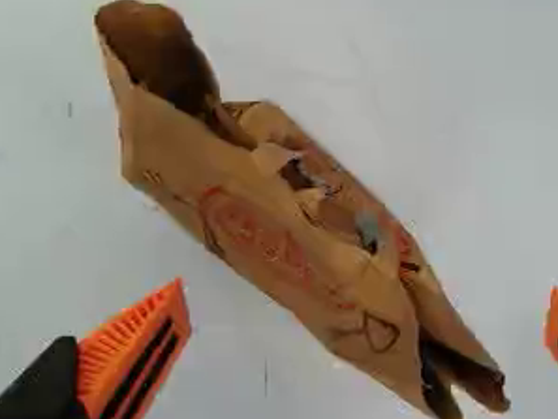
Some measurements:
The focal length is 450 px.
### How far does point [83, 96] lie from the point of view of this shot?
611 mm

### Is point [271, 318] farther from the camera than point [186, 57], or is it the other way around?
point [271, 318]

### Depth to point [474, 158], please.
603 mm

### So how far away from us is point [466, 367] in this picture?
309 mm

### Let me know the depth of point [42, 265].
644 mm

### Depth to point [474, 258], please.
625 mm

